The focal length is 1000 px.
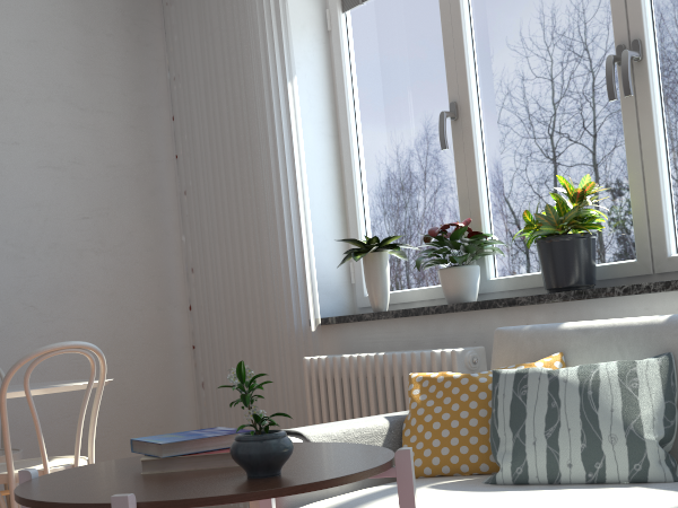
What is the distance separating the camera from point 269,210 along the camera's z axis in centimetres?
441

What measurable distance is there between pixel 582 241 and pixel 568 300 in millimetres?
206

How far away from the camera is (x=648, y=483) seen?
2329 mm

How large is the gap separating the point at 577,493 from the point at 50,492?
1.27 meters

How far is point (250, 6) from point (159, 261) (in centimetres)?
141

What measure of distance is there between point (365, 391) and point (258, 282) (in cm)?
97

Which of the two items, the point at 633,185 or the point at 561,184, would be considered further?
the point at 561,184

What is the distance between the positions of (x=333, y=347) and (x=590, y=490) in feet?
6.63

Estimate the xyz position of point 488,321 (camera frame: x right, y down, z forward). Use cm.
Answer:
(52, 24, 354)

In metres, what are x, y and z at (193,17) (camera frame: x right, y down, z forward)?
(-0.70, -1.14, 4.87)

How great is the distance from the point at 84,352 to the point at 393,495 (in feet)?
3.97

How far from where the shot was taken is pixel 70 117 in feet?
16.1

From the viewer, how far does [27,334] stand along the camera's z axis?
463 cm

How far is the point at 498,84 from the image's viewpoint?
3.82 m

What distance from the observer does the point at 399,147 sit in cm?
425

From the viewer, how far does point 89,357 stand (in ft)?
10.5

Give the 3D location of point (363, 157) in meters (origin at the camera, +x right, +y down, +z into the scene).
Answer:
(0.10, -0.42, 4.44)

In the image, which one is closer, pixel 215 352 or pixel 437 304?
pixel 437 304

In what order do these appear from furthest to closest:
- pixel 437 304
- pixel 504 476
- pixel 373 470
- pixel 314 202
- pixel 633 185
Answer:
pixel 314 202
pixel 437 304
pixel 633 185
pixel 504 476
pixel 373 470

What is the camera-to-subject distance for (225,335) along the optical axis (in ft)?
15.6

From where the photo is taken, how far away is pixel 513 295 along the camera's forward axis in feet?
12.3

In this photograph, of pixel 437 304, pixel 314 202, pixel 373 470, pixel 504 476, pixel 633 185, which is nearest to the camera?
pixel 373 470

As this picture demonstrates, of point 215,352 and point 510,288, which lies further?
point 215,352
